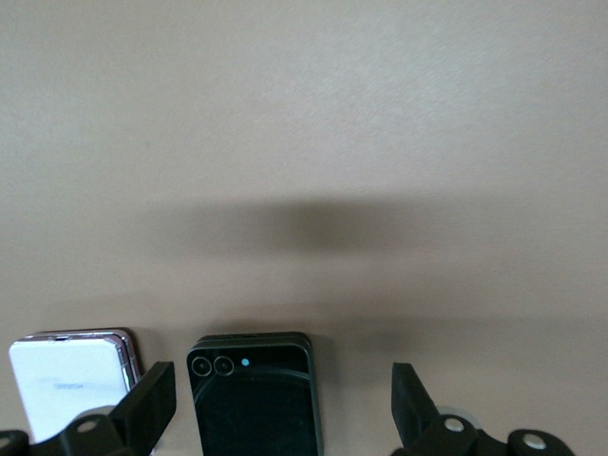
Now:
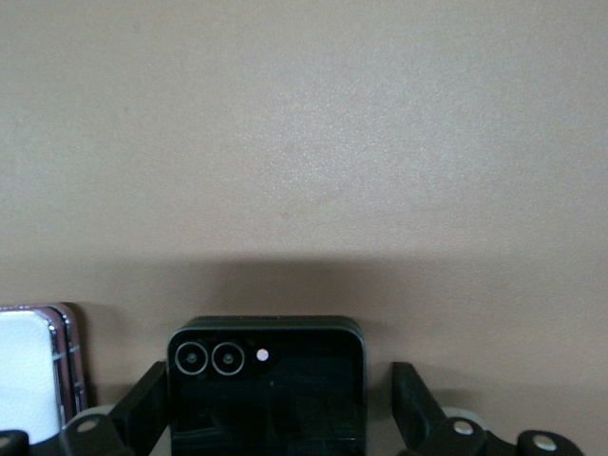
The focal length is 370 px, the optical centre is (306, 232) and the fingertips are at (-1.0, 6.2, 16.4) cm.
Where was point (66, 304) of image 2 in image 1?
[123, 329]
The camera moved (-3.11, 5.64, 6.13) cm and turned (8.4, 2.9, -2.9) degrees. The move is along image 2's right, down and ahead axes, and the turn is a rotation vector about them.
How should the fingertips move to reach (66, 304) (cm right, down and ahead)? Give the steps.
Same point in image 1: (123, 329)
Lens distortion: small
Without the rotation = (123, 329) rotated by (-8.4, -2.9, 2.9) degrees = (82, 383)
Disparity in y = 383 − 304 = 79 px
Pixels from centre = 383 − 232 = 151 px
Depth = (focal length × move down − pixels from centre × move ahead) ÷ disparity = (370 × 5.64 − 151 × 6.13) ÷ 79 = (2086.8 − 925.63) ÷ 79 = 1161.17 ÷ 79 = 14.7 cm
Right of the camera ≈ -9.7 cm
Down from the camera ≈ 2.9 cm
Offset = (right, down, depth) − fingertips = (-9.7, 2.9, 14.7) − (-1.0, 6.2, 16.4) = (-8.7, -3.3, -1.7) cm
Between the fingers? no
